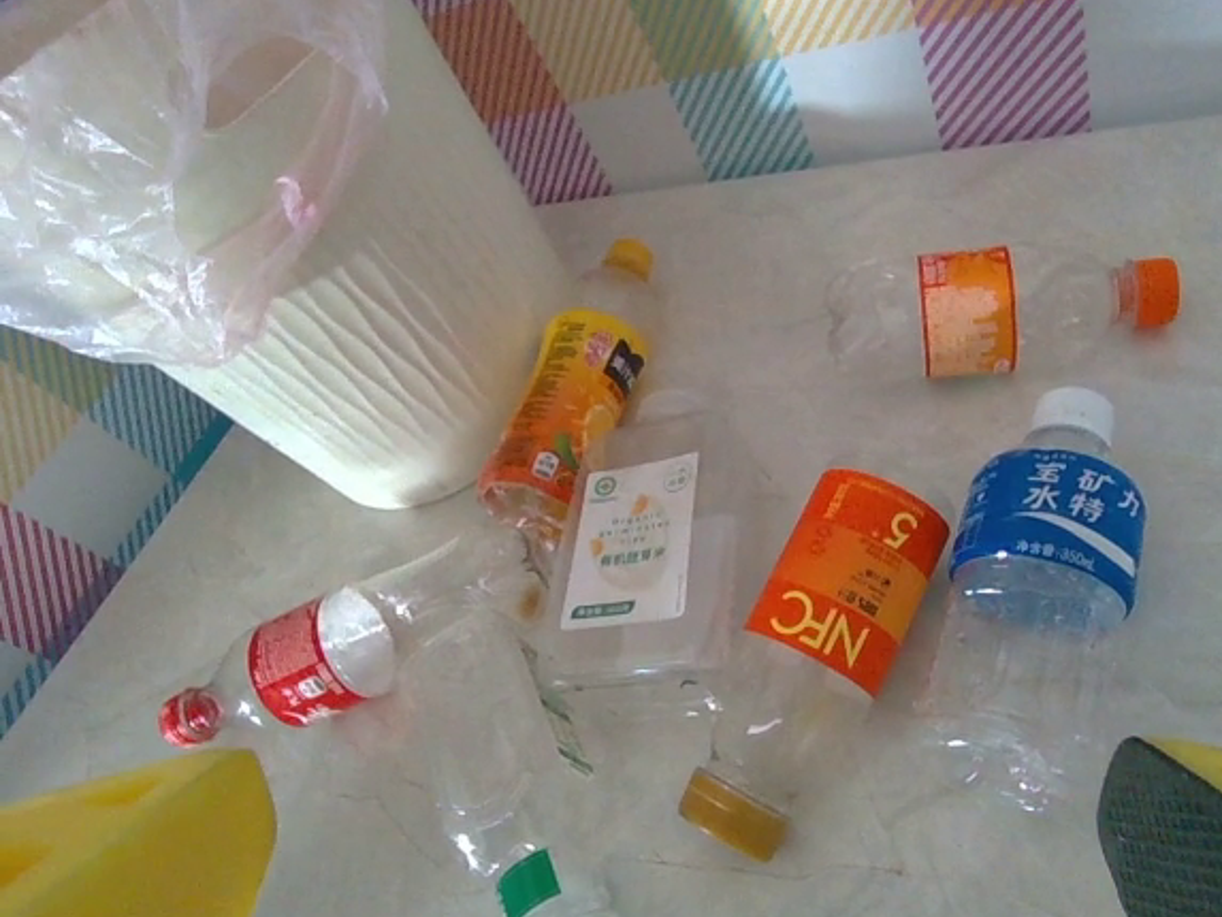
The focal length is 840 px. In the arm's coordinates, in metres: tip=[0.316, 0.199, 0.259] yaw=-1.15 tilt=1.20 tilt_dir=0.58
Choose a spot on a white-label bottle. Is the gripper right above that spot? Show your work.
White-label bottle: at (640, 544)
Spot straight below the gripper: below the image
Offset right in the image ≈ -0.100 m
Offset up in the image ≈ 0.188 m
Image right, in the arm's axes = (cos(yaw), sin(yaw)) = (cos(-1.15), sin(-1.15)) = (0.408, -0.913)
Image up, in the arm's axes = (-sin(yaw), cos(yaw)) = (0.913, 0.408)
Move = offset right × image right + offset up × image up = -0.100 × (0.408, -0.913) + 0.188 × (0.913, 0.408) = (0.131, 0.168) m
Goal = tip + move = (0.316, 0.199) + (0.131, 0.168) = (0.447, 0.367) m
Distance to move = √(0.131² + 0.168²) = 0.213 m
Lined up (within 0.02 m)? 0.213 ≥ 0.02, so no
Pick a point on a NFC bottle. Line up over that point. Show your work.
NFC bottle: at (843, 619)
Spot straight below the gripper: below the image
Offset right in the image ≈ -0.014 m
Offset up in the image ≈ 0.128 m
Image right, in the arm's axes = (cos(yaw), sin(yaw)) = (cos(-1.15), sin(-1.15)) = (0.408, -0.913)
Image up, in the arm's axes = (-sin(yaw), cos(yaw)) = (0.913, 0.408)
Move = offset right × image right + offset up × image up = -0.014 × (0.408, -0.913) + 0.128 × (0.913, 0.408) = (0.111, 0.065) m
Goal = tip + move = (0.316, 0.199) + (0.111, 0.065) = (0.427, 0.264) m
Distance to move = √(0.111² + 0.065²) = 0.129 m
Lined up to begin with (within 0.02 m)? 0.129 ≥ 0.02, so no
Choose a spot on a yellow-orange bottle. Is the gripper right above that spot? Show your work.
Yellow-orange bottle: at (566, 416)
Spot straight below the gripper: below the image
Offset right in the image ≈ -0.144 m
Offset up in the image ≈ 0.283 m
Image right, in the arm's axes = (cos(yaw), sin(yaw)) = (cos(-1.15), sin(-1.15)) = (0.408, -0.913)
Image up, in the arm's axes = (-sin(yaw), cos(yaw)) = (0.913, 0.408)
Move = offset right × image right + offset up × image up = -0.144 × (0.408, -0.913) + 0.283 × (0.913, 0.408) = (0.200, 0.247) m
Goal = tip + move = (0.316, 0.199) + (0.200, 0.247) = (0.516, 0.446) m
Distance to move = √(0.200² + 0.247²) = 0.318 m
Lined up (within 0.02 m)? 0.318 ≥ 0.02, so no
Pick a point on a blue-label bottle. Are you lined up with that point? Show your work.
Blue-label bottle: at (1046, 534)
Spot straight below the gripper: below the image
Offset right in the image ≈ 0.062 m
Offset up in the image ≈ 0.138 m
Image right, in the arm's axes = (cos(yaw), sin(yaw)) = (cos(-1.15), sin(-1.15)) = (0.408, -0.913)
Image up, in the arm's axes = (-sin(yaw), cos(yaw)) = (0.913, 0.408)
Move = offset right × image right + offset up × image up = 0.062 × (0.408, -0.913) + 0.138 × (0.913, 0.408) = (0.151, 0.000) m
Goal = tip + move = (0.316, 0.199) + (0.151, 0.000) = (0.467, 0.199) m
Distance to move = √(0.151² + 0.000²) = 0.151 m
Lined up (within 0.02 m)? 0.151 ≥ 0.02, so no
